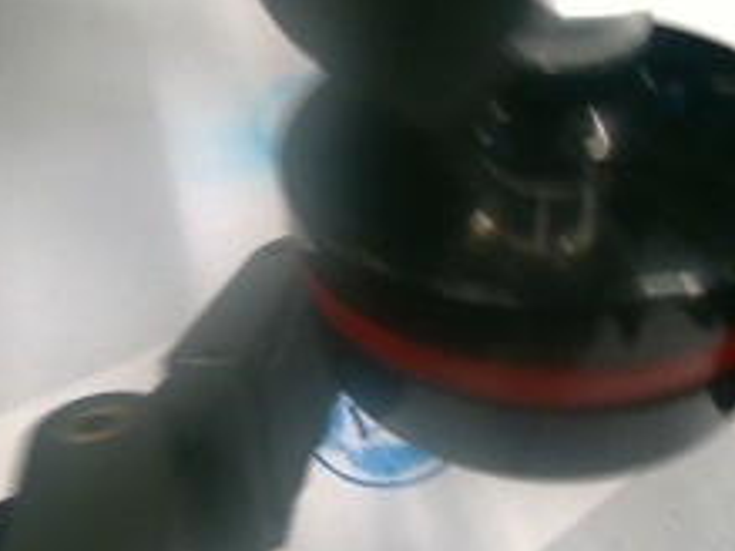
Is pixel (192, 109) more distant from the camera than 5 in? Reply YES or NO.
YES
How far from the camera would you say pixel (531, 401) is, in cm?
8.2 cm
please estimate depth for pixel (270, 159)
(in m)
0.213 m
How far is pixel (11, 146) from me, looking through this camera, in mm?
221 mm
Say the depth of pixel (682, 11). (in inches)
10.0 in
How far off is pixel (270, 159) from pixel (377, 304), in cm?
13.6 cm
